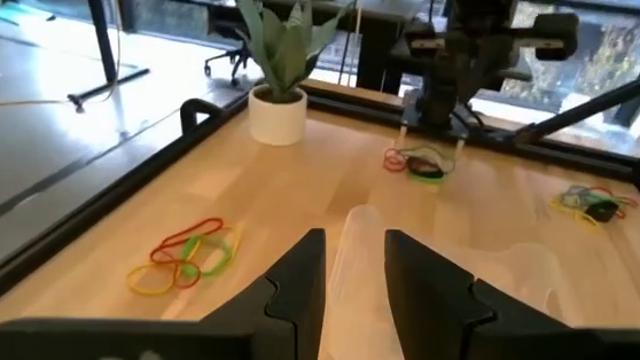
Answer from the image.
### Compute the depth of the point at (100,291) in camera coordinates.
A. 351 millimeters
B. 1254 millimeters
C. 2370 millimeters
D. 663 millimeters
A. 351 millimeters

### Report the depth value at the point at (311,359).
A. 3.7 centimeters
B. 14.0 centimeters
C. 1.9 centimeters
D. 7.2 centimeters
D. 7.2 centimeters

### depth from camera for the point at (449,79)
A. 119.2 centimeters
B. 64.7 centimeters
B. 64.7 centimeters

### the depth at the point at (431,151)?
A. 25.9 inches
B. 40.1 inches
A. 25.9 inches

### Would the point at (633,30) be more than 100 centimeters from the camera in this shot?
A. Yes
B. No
A. Yes

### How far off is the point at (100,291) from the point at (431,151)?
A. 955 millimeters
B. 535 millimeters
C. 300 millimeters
B. 535 millimeters

